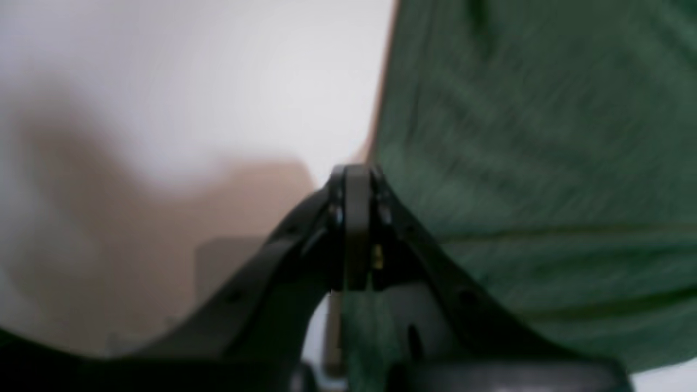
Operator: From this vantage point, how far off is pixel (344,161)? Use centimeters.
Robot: About 14.7 cm from the camera.
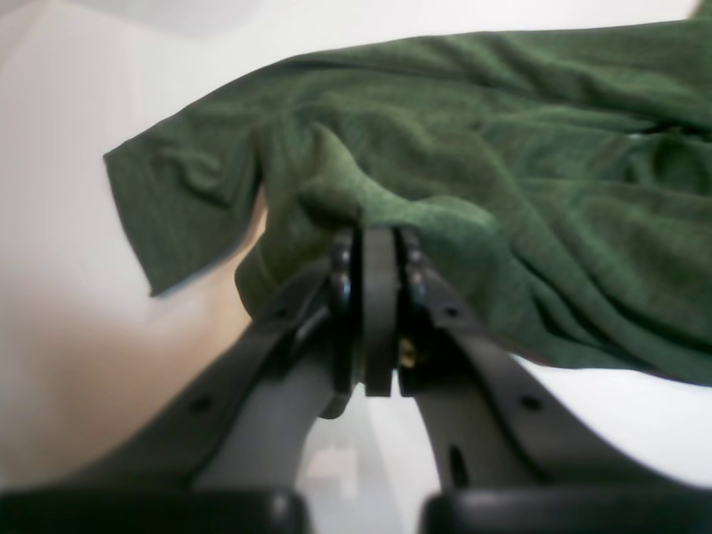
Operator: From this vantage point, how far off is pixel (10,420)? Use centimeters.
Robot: About 24.8 cm from the camera.
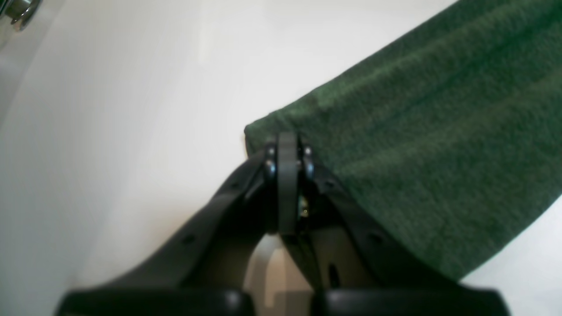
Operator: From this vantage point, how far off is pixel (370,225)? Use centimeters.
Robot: About 6.8 cm from the camera.
